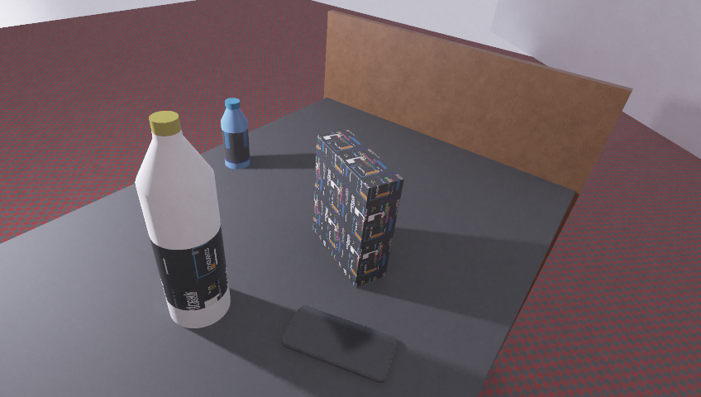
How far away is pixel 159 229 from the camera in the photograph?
49.0 centimetres

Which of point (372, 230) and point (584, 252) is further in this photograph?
point (584, 252)

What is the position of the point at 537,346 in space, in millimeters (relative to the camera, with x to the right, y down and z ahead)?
(680, 536, 1510)

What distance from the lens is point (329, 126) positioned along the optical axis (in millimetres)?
1144

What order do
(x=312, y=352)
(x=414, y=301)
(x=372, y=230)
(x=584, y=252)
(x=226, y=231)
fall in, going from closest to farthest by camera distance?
1. (x=312, y=352)
2. (x=372, y=230)
3. (x=414, y=301)
4. (x=226, y=231)
5. (x=584, y=252)

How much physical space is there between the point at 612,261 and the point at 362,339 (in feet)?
5.84

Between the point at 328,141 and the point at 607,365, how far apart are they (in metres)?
1.42

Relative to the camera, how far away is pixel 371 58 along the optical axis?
1149mm

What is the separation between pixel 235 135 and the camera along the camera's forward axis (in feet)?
2.91

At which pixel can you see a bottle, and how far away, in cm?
[183, 225], 48.9 cm

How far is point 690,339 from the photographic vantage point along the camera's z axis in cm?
159.4

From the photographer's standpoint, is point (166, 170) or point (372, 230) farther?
point (372, 230)

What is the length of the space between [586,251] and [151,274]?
1.93 m

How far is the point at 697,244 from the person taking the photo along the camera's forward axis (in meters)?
2.08

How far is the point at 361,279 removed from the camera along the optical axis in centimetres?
68.2

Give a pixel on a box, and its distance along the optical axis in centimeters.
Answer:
[355, 205], 61.5 centimeters

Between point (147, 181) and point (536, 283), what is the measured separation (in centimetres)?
169.5

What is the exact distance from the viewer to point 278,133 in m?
1.09

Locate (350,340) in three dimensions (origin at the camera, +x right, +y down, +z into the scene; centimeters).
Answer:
(0.1, 20.3, 59.6)
